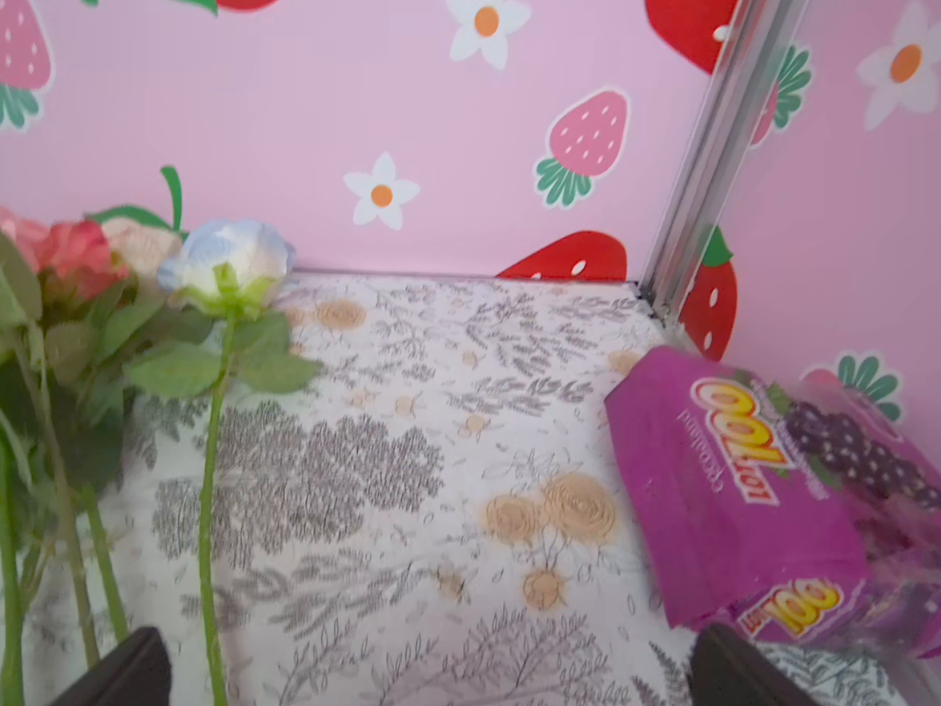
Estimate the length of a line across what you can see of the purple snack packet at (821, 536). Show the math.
Physical span: about 13.3 cm
Endpoints: (802, 643), (848, 389)
Apparent span = sqrt((848 - 802)^2 + (643 - 389)^2) = 258 px
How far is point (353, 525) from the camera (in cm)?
28.1
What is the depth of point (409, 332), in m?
0.41
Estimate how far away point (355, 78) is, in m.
0.42
